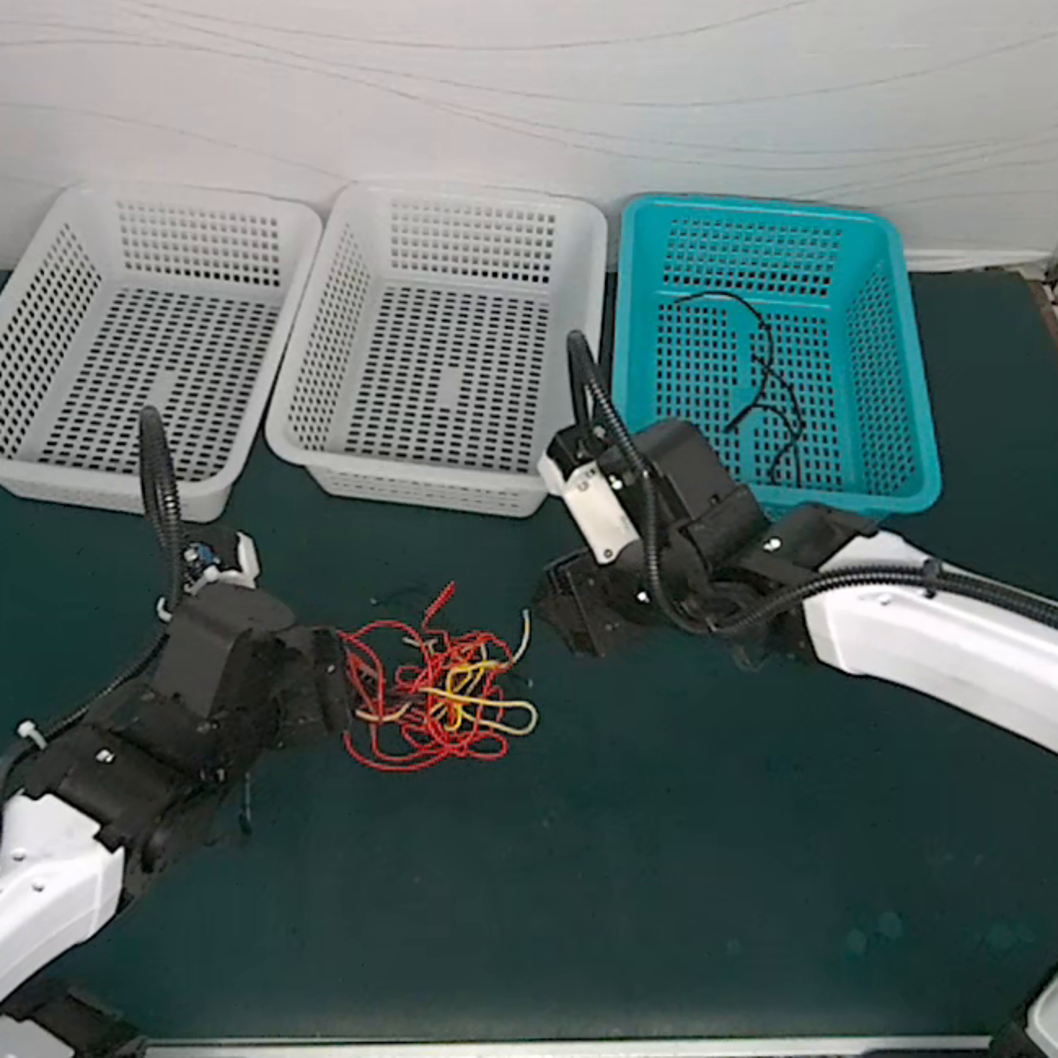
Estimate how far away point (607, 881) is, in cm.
85.9
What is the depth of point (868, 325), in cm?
114.0
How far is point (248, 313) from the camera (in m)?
1.206
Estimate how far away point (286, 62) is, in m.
1.083
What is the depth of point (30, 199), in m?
1.181
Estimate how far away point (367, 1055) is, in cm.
78.8
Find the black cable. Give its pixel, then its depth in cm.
(771, 375), 115.9 cm
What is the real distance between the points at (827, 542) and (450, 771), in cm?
38.8
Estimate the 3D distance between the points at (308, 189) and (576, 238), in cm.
27.1
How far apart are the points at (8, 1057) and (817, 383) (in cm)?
86.6
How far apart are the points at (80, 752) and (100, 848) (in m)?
0.064
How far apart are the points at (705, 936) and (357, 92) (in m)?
0.760
